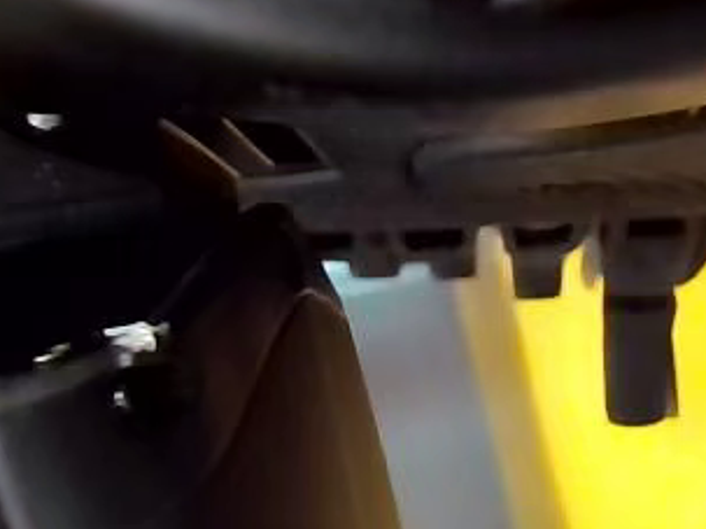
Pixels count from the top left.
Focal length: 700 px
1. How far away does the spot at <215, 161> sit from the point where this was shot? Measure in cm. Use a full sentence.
The spot at <215, 161> lies at roughly 7.4 cm from the camera.
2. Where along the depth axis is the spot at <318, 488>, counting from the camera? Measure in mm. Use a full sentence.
The spot at <318, 488> lies at roughly 64 mm from the camera.
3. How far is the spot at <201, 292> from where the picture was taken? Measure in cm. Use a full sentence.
Looking through the camera, the spot at <201, 292> is about 5.9 cm away.
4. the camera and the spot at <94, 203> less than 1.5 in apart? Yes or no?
no
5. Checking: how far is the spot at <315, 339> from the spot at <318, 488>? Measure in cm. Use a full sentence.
In the real scene, the spot at <315, 339> and the spot at <318, 488> are separated by 1.4 cm, point to point.
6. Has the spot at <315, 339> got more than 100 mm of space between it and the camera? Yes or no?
no
